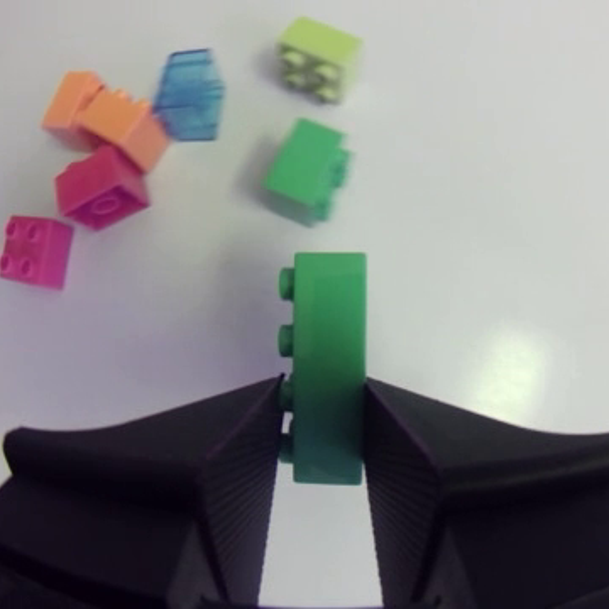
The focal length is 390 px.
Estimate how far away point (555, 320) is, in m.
0.157
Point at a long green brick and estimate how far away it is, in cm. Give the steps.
Position in the image: (329, 322)
Edges: (293, 368), (366, 368)
Size in pixels = 366 - 293 = 73 px
Real size ≈ 1.9 cm
Depth = focal length * real size / size in pixels = 390 * 1.9 / 73 = 10.2 cm
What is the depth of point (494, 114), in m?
0.167
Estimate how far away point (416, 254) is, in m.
0.158
